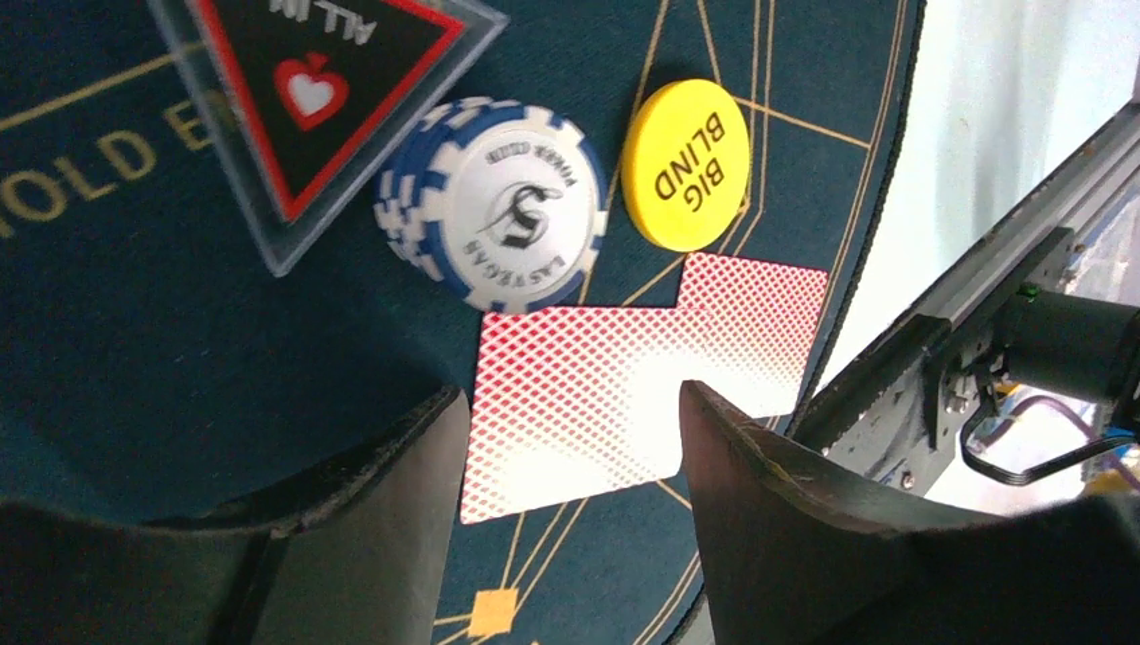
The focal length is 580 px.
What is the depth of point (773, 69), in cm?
19.1
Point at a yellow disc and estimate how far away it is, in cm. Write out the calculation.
Location: (693, 161)
Edges: (686, 79), (686, 251)
Size in the image = 251 - 79 = 172 px
True size: about 5.0 cm
Depth = focal length * true size / size in the image = 580 * 5.0 / 172 = 16.9 cm
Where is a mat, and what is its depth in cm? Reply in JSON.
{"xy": [135, 336], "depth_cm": 10.6}
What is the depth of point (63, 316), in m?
0.099
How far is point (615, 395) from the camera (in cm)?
18.5
